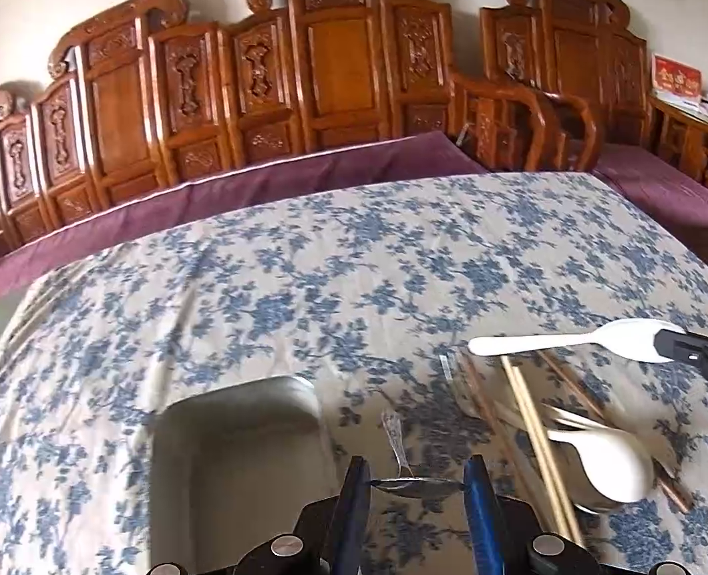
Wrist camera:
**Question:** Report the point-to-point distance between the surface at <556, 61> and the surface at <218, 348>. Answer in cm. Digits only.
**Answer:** 140.9

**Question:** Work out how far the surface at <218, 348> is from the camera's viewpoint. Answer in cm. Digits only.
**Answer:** 38.9

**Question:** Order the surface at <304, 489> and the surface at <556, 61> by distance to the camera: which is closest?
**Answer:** surface at <304, 489>

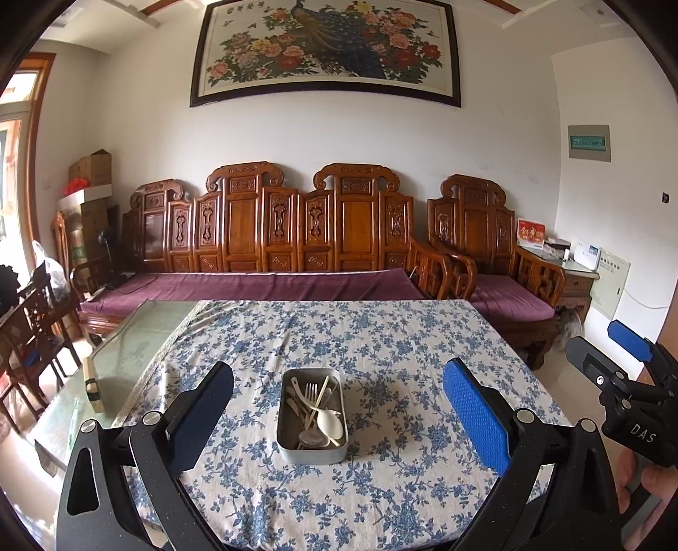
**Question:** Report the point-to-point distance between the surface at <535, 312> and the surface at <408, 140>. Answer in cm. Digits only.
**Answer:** 126.5

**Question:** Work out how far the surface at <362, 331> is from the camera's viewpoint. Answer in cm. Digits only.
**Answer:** 78.1

